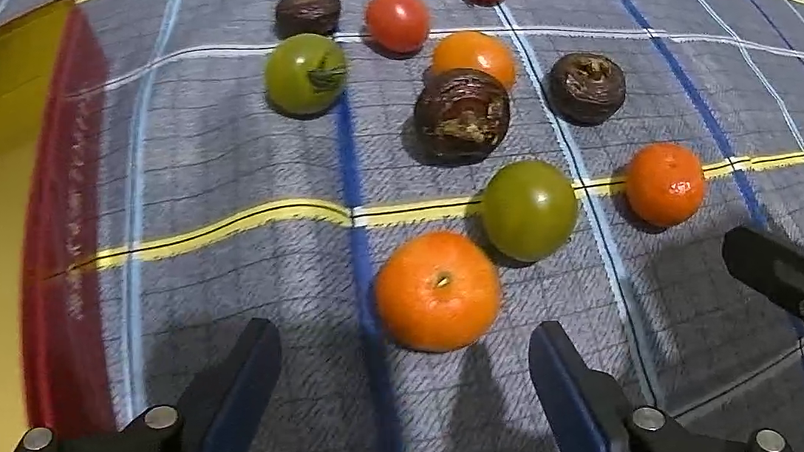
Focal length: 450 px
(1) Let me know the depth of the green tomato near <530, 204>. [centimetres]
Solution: Maybe 15.0 cm.
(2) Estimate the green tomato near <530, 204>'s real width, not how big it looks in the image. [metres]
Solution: It measures about 0.035 m.
